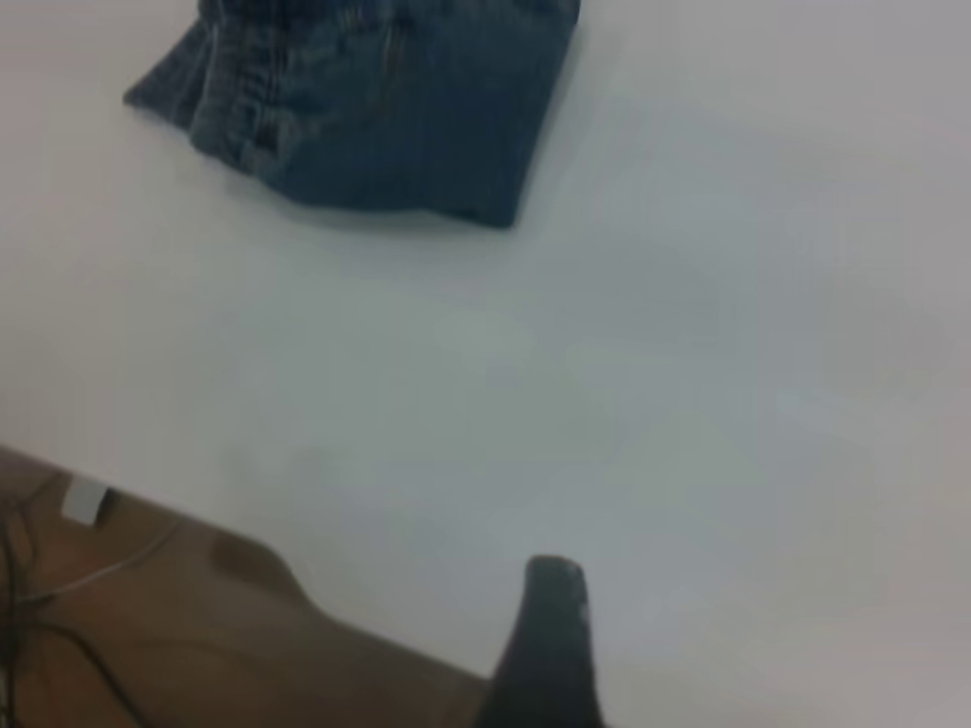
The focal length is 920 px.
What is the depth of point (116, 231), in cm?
61.7
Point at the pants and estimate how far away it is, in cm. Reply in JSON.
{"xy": [396, 108], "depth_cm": 56.9}
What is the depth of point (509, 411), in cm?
53.5
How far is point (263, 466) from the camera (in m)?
0.545
